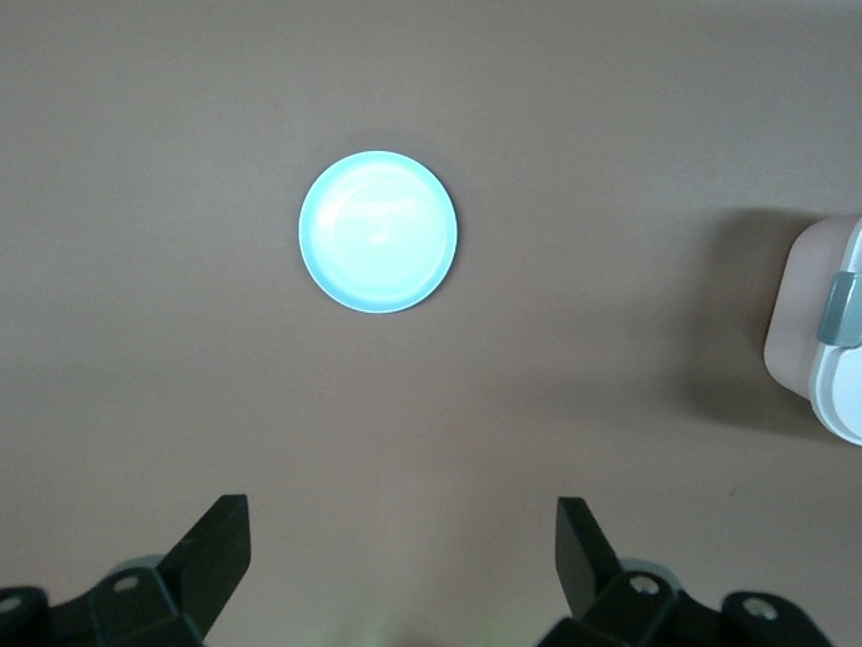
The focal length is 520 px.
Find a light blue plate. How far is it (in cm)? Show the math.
Position in the image: (379, 228)
Endpoints: (377, 151), (377, 312)
Size in the image = 312 - 151 = 161 px
Physical size ~ 18.4 cm
Depth = focal length * physical size / size in the image = 520 * 18.4 / 161 = 59.4 cm
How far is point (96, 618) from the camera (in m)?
0.096
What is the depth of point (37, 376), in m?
0.681
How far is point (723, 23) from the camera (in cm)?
56.5
